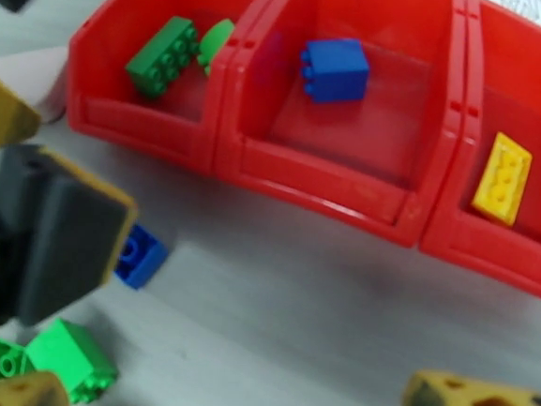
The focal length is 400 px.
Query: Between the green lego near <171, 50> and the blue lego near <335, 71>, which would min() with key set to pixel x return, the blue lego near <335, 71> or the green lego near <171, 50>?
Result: the green lego
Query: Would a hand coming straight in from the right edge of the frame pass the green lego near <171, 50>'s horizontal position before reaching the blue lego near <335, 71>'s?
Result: no
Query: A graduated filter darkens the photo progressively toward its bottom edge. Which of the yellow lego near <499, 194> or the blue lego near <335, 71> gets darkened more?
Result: the yellow lego
